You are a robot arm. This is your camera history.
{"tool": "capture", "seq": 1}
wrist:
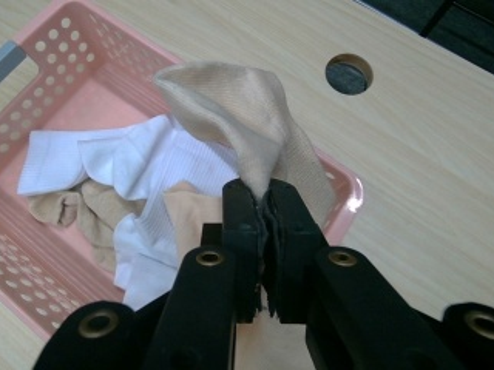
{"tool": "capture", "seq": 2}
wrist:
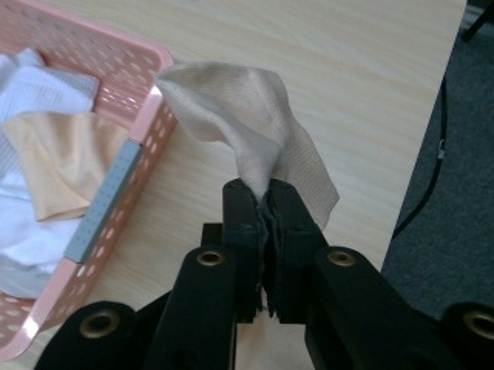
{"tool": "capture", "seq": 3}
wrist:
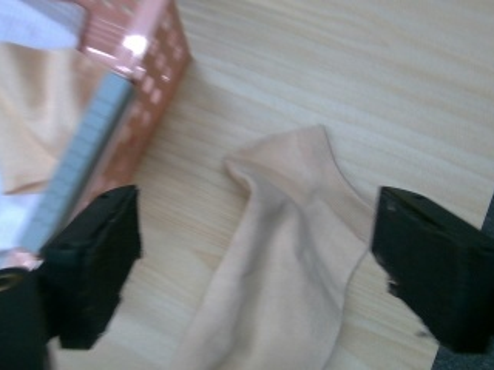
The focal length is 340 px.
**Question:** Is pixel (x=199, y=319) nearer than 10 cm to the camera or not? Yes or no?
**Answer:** No.

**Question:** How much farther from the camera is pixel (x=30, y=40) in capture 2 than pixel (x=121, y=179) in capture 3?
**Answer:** 8.6 cm.

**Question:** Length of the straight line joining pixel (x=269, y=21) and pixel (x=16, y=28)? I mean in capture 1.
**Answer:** 28.1 cm.

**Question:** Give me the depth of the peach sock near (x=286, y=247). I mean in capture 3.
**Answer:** 19.4 cm.

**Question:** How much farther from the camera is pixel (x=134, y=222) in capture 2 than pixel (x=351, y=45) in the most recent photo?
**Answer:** 5.4 cm.

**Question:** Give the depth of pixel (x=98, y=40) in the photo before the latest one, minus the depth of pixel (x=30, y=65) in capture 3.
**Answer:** 5.4 cm.

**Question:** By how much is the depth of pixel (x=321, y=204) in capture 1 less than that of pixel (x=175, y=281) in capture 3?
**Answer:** 3.4 cm.

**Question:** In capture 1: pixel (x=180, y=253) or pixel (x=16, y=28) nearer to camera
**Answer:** Pixel (x=180, y=253).

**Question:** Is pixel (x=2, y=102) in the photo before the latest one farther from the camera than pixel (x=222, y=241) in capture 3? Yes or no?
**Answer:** Yes.

